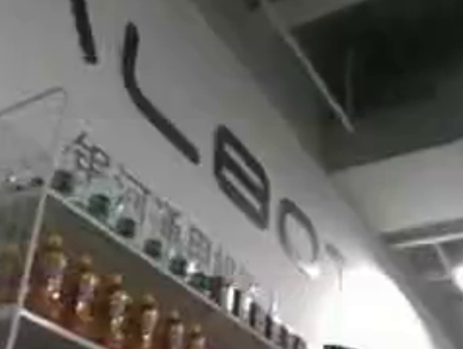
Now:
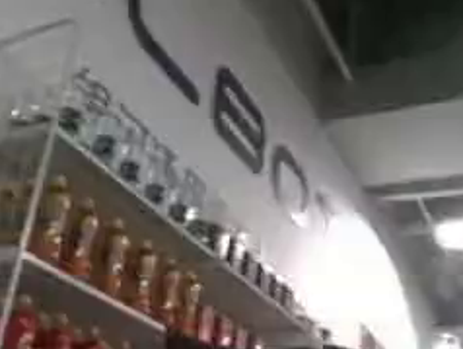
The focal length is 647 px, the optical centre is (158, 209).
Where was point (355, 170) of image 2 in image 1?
[366, 219]
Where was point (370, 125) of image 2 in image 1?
[376, 174]
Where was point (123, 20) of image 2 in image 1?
[119, 87]
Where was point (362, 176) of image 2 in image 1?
[375, 224]
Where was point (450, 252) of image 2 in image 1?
out of view
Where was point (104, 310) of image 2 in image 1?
out of view
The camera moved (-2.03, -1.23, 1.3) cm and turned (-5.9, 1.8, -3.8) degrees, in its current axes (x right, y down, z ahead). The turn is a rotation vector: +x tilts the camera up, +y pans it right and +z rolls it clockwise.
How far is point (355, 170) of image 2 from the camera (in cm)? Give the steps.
Match in image 1: (366, 219)
Lens distortion: small
Without the rotation = (366, 219) rotated by (5.9, -1.8, 3.8) degrees = (345, 166)
Disparity in x = 345 - 355 = -10 px
Pixels from centre = 345 - 158 = 187 px
Depth = (focal length · move right - pixels from centre · move ahead) / disparity = (647 · (-2.03) - 187 · 1.3) / (-10) = (-1313.41 - 243.1) / (-10) = -1556.51 / (-10) = 155.7 cm
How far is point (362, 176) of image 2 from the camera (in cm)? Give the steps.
Match in image 1: (375, 224)
Lens distortion: small
Without the rotation = (375, 224) rotated by (5.9, -1.8, 3.8) degrees = (354, 171)
Disparity in x = 354 - 362 = -8 px, too small to triangulate
Estimated depth ≈ 159.3 cm
